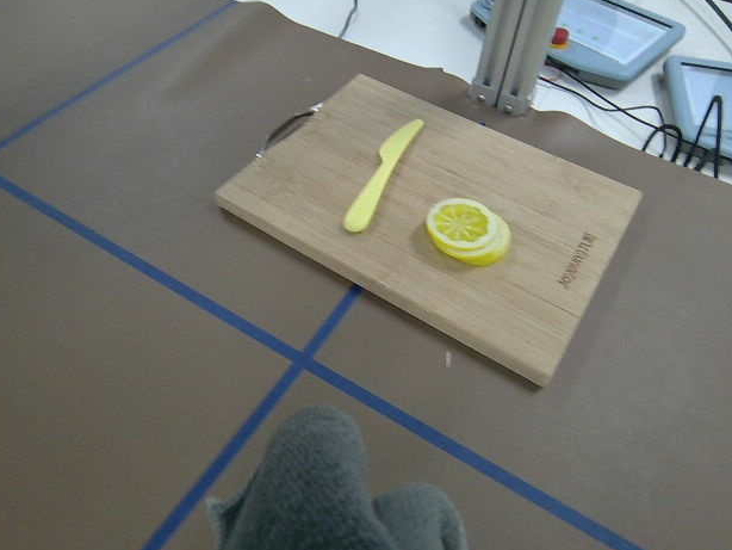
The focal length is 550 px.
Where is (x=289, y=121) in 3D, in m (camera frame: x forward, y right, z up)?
(0.588, -0.082, 0.164)

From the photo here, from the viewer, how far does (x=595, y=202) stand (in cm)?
51.3

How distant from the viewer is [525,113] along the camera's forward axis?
0.604 meters

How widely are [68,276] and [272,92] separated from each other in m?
0.298

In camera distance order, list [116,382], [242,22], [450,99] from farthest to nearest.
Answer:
[242,22] > [450,99] > [116,382]

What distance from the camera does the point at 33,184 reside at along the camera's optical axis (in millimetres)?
521

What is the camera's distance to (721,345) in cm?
44.1

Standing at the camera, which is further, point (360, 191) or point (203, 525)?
point (360, 191)

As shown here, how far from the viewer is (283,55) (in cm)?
66.6

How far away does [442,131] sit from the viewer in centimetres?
56.6

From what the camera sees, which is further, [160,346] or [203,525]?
[160,346]

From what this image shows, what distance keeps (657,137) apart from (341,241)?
20.21 inches

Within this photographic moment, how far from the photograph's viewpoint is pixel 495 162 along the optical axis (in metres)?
0.541

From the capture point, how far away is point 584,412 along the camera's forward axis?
40.2cm

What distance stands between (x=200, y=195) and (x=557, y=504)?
0.394 metres

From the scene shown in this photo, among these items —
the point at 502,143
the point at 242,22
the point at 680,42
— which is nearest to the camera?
the point at 502,143

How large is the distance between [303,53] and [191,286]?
1.183 feet

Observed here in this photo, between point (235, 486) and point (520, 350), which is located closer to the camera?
point (235, 486)

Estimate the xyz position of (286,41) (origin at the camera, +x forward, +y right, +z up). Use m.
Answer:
(0.687, -0.099, 0.292)

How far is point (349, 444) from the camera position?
0.184 meters

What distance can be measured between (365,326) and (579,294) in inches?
6.97

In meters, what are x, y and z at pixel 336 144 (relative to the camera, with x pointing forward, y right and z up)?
(0.548, -0.029, 0.130)

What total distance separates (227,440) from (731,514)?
0.341m
